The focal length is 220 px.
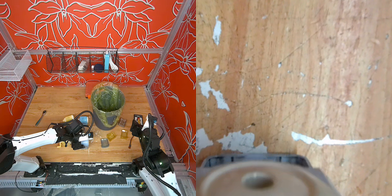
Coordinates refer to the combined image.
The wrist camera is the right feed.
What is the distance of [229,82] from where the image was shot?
0.396ft

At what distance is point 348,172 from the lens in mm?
138

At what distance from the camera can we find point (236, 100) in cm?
12.2

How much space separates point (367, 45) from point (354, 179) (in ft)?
0.25

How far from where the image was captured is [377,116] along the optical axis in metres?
0.14

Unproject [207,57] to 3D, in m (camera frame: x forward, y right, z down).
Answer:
(0.117, -0.049, -0.022)

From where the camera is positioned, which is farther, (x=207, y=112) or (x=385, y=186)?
(x=385, y=186)

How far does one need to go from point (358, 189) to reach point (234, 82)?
0.316ft

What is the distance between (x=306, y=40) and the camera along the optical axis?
12.9 cm

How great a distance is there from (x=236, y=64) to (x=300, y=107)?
4.4 centimetres

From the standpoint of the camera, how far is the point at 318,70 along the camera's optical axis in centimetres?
13.1

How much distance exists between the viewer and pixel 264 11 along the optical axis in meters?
0.12

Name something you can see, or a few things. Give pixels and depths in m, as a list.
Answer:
- shavings [198,145]: 0.119 m

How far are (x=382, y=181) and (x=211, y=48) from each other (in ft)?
0.41

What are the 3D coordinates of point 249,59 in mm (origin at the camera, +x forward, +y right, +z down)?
(122, -26, -21)

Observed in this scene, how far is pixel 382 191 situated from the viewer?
0.469 ft
